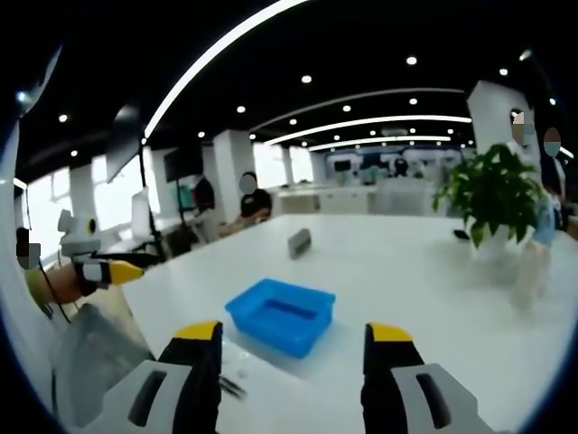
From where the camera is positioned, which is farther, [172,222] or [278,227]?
[172,222]

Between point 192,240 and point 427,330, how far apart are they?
2.56m

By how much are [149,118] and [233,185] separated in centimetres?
231.3

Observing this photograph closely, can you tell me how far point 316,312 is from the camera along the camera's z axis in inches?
13.18

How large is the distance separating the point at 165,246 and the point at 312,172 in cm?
459.5

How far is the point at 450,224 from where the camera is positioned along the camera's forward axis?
0.70 m

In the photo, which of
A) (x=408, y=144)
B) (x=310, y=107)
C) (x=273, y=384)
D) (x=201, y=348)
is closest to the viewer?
(x=201, y=348)

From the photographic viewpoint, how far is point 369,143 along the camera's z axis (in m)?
4.78

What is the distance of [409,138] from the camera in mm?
4072

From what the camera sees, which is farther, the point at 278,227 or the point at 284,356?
the point at 278,227

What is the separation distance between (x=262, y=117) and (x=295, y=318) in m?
4.27

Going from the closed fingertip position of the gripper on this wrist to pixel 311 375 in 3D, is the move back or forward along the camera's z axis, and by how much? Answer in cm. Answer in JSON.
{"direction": "forward", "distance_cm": 8.5}

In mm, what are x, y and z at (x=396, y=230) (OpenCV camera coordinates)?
(464, -1, 754)

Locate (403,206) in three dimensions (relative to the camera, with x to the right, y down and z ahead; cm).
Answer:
(94.6, -20.2, 141.9)

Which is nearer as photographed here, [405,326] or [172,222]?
[405,326]

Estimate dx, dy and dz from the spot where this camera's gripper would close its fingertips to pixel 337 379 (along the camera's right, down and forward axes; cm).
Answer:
(5.8, 14.1, 7.2)

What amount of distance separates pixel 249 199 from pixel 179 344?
243.3 centimetres

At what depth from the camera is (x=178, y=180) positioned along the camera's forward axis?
5.563 ft

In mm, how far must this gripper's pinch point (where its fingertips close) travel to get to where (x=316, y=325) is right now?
155

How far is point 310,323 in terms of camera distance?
0.32 meters

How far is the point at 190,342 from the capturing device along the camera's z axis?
0.239ft

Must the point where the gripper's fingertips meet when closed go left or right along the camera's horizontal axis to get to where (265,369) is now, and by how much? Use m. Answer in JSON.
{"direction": "left", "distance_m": 0.043}

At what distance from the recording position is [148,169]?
10.432 ft

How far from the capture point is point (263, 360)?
247 mm

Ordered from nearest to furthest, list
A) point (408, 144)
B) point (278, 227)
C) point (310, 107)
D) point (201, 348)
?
1. point (201, 348)
2. point (278, 227)
3. point (310, 107)
4. point (408, 144)

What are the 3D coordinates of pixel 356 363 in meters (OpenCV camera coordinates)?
(0.093, 0.193, 0.216)

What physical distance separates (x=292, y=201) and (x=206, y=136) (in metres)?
2.77
